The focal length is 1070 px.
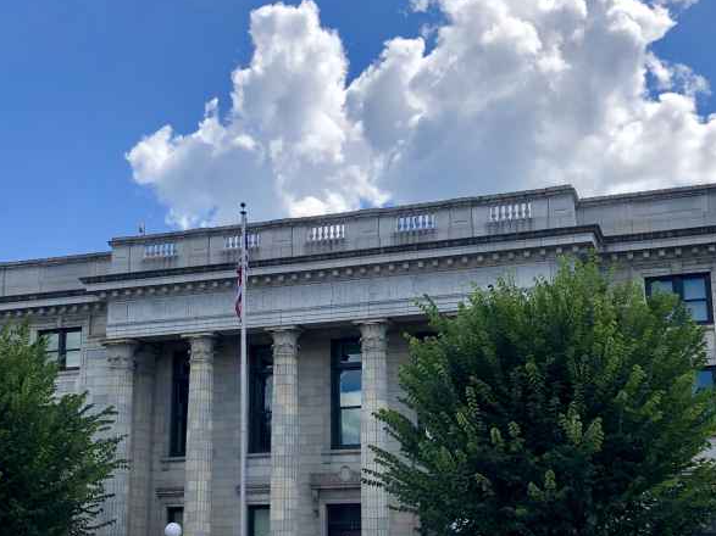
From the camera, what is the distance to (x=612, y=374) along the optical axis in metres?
22.8

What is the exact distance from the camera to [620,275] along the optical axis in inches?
1376

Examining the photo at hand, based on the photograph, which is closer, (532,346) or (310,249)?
(532,346)

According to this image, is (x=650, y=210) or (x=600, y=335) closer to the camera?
(x=600, y=335)

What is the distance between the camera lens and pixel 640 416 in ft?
73.5

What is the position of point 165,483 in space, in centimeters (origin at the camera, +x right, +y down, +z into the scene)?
(-697, 778, 3795)

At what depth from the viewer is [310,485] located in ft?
118

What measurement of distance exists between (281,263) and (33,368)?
9.47 m

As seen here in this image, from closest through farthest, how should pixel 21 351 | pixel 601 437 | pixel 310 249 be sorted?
pixel 601 437 → pixel 21 351 → pixel 310 249

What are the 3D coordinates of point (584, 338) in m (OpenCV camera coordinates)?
(4.97, 1.54, 23.48)

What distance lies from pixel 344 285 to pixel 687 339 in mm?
14097

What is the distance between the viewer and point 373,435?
34380 millimetres

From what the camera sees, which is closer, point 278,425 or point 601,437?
point 601,437

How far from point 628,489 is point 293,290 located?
1683 cm

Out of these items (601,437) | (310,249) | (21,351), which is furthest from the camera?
(310,249)

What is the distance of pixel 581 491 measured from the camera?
22448mm

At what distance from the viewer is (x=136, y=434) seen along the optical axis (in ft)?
125

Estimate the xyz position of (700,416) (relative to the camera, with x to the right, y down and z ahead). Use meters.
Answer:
(7.51, 3.25, 23.45)

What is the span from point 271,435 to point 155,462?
16.0 ft

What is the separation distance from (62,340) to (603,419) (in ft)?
78.6

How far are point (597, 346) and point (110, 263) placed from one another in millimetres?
23105

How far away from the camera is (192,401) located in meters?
36.8

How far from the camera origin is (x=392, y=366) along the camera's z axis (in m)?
36.4
